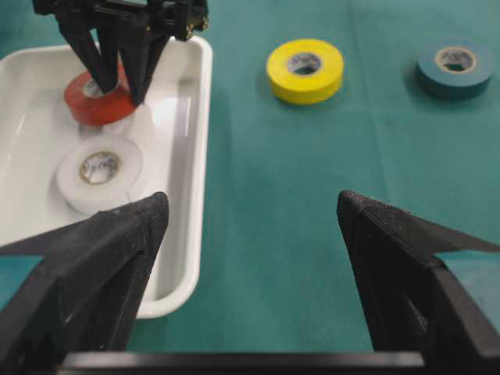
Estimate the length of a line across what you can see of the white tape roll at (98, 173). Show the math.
Actual size: about 7.7 cm
Opposite edges: (59, 187), (142, 159)
Size in pixels = sqrt((142 - 59)^2 + (187 - 159)^2) = 88 px
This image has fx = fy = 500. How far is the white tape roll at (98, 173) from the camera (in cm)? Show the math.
Distance from the camera = focal length * actual size / size in pixels = 500 * 7.7 / 88 = 43.8 cm
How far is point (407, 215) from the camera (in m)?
0.130
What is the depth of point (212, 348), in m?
0.360
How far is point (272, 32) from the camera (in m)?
0.563
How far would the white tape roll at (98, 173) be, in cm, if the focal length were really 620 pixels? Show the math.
Distance from the camera = focal length * actual size / size in pixels = 620 * 7.7 / 88 = 54.2 cm
